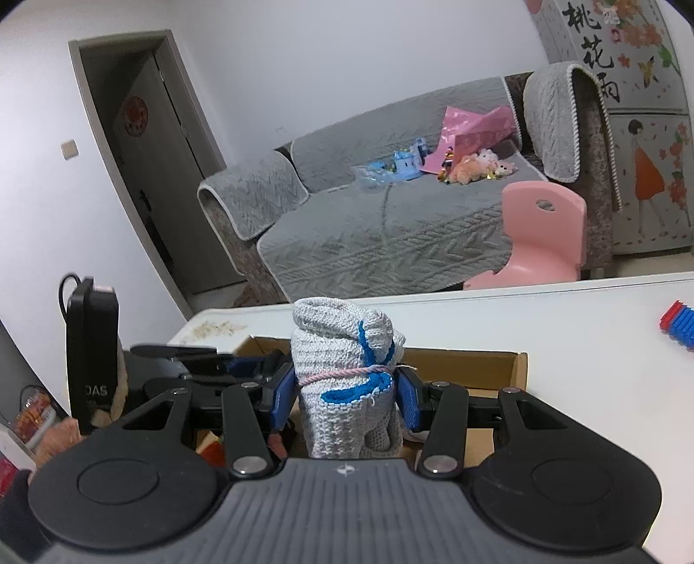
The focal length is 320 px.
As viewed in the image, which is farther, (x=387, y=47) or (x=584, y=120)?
(x=387, y=47)

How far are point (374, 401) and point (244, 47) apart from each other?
6.867 feet

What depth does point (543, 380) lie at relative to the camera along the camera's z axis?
242 millimetres

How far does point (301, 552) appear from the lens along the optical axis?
35 millimetres

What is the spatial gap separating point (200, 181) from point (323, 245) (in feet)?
4.403

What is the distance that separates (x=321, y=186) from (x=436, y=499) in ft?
5.607

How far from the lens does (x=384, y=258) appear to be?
1110 millimetres

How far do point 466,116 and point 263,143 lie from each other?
3.952ft

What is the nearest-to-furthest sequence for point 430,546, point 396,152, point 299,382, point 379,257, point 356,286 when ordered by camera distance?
point 430,546, point 299,382, point 379,257, point 356,286, point 396,152

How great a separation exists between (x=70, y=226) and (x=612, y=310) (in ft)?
5.800

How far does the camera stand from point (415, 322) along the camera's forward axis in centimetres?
38.8

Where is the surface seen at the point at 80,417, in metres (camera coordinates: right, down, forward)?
(-0.148, 0.068, 0.125)

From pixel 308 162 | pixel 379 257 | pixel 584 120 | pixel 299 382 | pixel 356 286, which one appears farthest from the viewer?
pixel 308 162

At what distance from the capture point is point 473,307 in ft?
1.211

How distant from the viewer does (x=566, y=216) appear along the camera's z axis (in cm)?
55.7

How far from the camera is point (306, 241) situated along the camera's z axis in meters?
1.227

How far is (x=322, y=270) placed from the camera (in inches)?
49.20

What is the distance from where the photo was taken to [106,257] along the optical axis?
4.028 feet

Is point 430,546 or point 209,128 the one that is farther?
point 209,128

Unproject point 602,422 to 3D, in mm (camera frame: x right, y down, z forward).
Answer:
(203, 101, 178)

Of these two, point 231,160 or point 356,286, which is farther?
point 231,160

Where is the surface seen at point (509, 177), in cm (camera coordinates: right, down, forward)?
(53.5, -38.2, 90.8)

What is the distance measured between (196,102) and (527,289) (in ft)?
7.244
